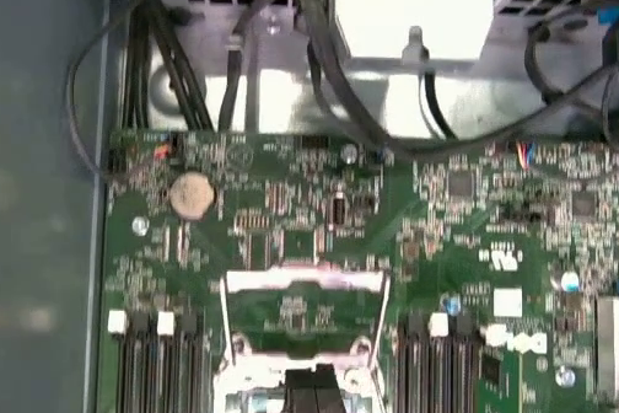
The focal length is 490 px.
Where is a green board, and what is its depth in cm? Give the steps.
Position in the image: (301, 245)
Opposite edges: (103, 297), (593, 308)
Size in pixels = √((593 − 103)² + (308 − 297)²) = 490 px
Physical size ≈ 22.3 cm
Depth = focal length × physical size / size in pixels = 490 × 22.3 / 490 = 22.3 cm
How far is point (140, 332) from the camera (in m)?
0.204
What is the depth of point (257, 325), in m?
0.219
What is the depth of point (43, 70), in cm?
16.2
